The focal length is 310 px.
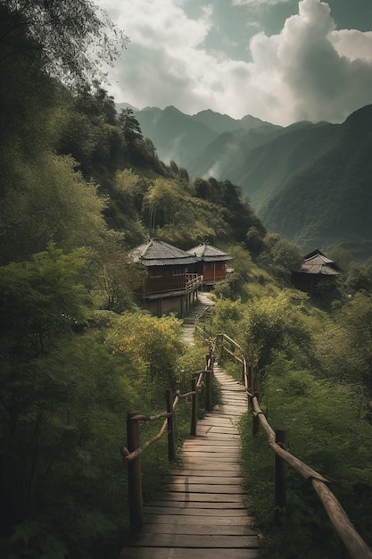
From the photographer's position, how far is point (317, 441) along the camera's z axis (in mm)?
4605

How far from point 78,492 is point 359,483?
3540 millimetres

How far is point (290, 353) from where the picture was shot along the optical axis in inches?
484

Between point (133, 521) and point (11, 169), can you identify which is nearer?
point (133, 521)

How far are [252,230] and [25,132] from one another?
139ft

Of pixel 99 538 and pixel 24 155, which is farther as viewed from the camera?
pixel 24 155

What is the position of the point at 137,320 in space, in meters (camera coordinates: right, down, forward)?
(-1.65, 1.39, 10.67)

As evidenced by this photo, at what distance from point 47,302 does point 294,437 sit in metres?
4.18

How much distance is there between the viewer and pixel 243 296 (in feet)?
107

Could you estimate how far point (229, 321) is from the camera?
669 inches

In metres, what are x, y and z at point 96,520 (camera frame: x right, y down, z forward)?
(-0.86, 2.33, 3.01)

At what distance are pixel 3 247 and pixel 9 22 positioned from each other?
638 cm

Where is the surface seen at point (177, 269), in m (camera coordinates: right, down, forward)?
(-0.70, -0.80, 24.34)

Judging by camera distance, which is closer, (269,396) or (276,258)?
(269,396)

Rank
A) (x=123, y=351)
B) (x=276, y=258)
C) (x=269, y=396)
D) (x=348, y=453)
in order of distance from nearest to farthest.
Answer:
(x=348, y=453) → (x=269, y=396) → (x=123, y=351) → (x=276, y=258)

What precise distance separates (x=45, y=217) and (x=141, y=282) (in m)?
9.09

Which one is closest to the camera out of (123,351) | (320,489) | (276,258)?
(320,489)

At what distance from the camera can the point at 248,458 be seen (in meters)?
5.17

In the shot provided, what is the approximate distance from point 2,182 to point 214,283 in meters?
24.4

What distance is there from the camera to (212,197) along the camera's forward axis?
5450cm

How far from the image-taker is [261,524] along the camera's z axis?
3.43 m

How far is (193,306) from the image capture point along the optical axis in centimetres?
2692

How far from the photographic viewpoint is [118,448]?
4980mm
